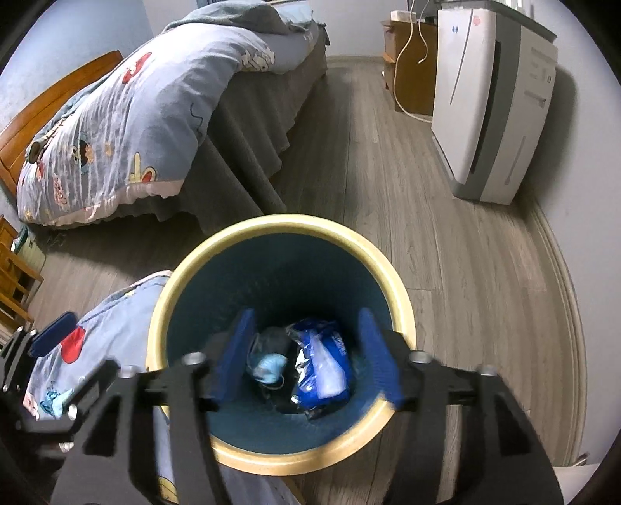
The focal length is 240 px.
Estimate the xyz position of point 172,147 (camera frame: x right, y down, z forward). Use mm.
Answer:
(-154, -122, 222)

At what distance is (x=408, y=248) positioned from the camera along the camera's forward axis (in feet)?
1.755

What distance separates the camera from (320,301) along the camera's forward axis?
1.201 ft

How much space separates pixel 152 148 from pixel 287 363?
0.371 metres

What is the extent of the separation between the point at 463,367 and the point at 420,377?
43.6cm

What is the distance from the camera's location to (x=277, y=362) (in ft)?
1.147

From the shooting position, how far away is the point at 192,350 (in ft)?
0.817

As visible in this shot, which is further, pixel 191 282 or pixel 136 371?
pixel 191 282

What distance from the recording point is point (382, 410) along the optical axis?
0.144 meters

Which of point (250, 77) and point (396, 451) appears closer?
point (396, 451)

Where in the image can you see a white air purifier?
[493,101]

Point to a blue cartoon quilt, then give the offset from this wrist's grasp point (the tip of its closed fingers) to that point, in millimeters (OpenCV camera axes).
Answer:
(128, 116), offset (-253, -230, 92)

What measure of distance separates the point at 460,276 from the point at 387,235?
0.682ft

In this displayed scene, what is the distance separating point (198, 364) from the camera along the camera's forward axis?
0.229 feet

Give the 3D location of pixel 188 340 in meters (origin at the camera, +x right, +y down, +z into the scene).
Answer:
(-0.142, 0.103, 0.246)

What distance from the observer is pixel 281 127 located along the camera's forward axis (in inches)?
21.70

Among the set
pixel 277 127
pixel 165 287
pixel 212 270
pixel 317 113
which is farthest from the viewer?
pixel 317 113

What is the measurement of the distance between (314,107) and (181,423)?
134.7 centimetres

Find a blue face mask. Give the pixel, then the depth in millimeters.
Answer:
(269, 368), 340 millimeters

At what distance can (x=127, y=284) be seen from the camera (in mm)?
592
